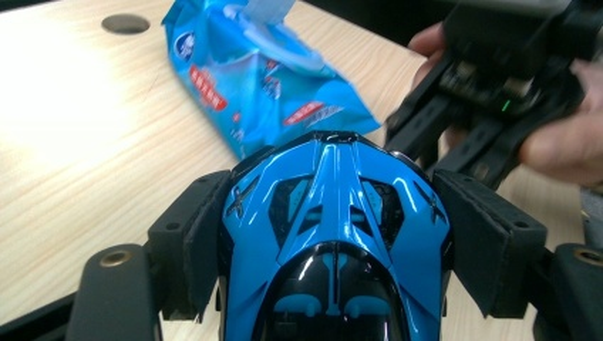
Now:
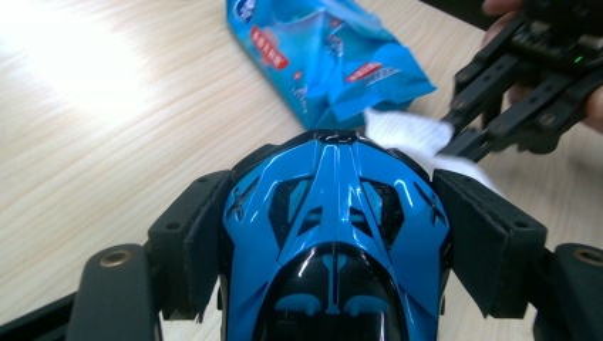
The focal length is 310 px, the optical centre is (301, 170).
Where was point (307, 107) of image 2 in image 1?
[245, 151]
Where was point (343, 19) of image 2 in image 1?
[279, 60]
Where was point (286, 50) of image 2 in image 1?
[224, 91]
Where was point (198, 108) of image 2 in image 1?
[130, 154]
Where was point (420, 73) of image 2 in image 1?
[364, 110]
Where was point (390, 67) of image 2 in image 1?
[332, 106]
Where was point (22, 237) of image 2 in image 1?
out of view
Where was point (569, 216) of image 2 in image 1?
hidden
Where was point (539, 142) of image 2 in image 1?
hidden
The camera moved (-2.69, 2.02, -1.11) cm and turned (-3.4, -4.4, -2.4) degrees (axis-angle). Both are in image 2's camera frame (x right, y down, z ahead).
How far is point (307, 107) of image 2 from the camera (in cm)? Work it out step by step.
Match in image 1: (245, 151)
Lens distortion: small
Corrected for the turn = (245, 151) rotated by (3.4, 4.4, 2.4) degrees = (270, 131)
Shift in x = 270 − 307 = -37 px
Pixels from centre = 270 − 301 = -31 px
Depth = (focal length × move right − pixels from centre × move ahead) ÷ shift = (310 × (-2.69) − (-31) × (-1.11)) ÷ (-37) = (-833.9 − 34.41) ÷ (-37) = -868.31 ÷ (-37) = 23.5 cm
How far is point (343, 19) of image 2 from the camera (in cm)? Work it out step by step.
Match in image 1: (279, 60)
Lens distortion: small
Corrected for the turn = (279, 60) rotated by (3.4, 4.4, 2.4) degrees = (308, 39)
Shift in x = 308 − 343 = -35 px
Pixels from centre = 308 − 301 = 7 px
Depth = (focal length × move right − pixels from centre × move ahead) ÷ shift = (310 × (-2.69) − 7 × (-1.11)) ÷ (-35) = (-833.9 − (-7.77)) ÷ (-35) = -826.13 ÷ (-35) = 23.6 cm
